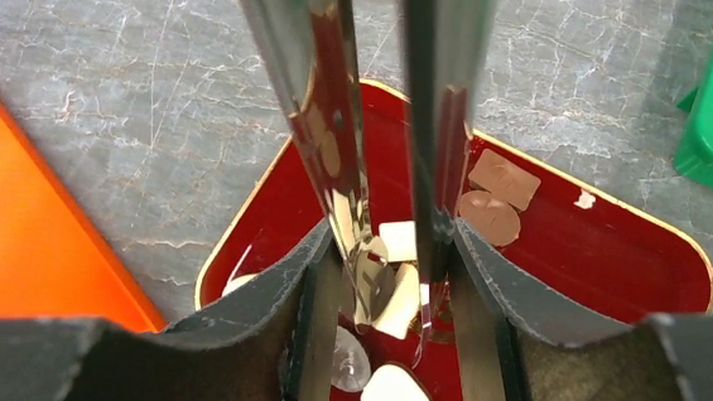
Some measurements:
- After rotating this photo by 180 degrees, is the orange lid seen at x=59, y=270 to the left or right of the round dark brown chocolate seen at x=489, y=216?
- right
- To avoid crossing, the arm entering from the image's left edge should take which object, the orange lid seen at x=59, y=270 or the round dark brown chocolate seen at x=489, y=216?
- the orange lid
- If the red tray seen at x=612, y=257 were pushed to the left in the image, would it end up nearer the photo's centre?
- yes
